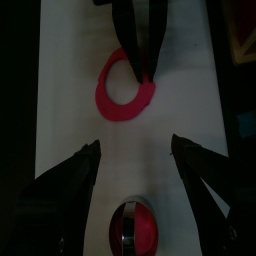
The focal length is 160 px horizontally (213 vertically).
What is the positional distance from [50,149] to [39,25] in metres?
0.155

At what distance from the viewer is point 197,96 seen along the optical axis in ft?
0.672

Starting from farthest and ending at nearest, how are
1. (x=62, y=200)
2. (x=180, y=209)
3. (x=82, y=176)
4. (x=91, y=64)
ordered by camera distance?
(x=91, y=64)
(x=180, y=209)
(x=82, y=176)
(x=62, y=200)

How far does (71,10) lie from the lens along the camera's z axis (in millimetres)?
247

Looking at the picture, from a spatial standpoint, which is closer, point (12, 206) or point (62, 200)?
point (62, 200)

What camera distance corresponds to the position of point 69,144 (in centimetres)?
21.8

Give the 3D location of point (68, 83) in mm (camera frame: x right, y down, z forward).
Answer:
(-88, -49, 231)

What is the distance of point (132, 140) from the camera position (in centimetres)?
20.8

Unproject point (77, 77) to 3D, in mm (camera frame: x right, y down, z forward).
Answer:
(-74, -56, 230)

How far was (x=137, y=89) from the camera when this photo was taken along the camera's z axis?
0.709ft

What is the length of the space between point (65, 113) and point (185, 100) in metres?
0.167

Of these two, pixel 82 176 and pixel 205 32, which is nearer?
pixel 82 176

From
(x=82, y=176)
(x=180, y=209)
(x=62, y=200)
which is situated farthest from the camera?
(x=180, y=209)

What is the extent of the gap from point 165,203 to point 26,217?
6.24 inches

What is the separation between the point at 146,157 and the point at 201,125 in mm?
77

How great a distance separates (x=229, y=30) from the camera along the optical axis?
20.6 centimetres

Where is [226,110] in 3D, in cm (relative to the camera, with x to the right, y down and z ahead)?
(12.6, -1.7, 19.8)

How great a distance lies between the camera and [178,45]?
8.55 inches

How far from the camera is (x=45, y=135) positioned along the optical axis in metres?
0.225

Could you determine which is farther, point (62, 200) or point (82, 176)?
point (82, 176)

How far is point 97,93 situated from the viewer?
22.2 centimetres

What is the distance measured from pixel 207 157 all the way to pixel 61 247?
0.090m

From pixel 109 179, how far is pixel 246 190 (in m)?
0.158
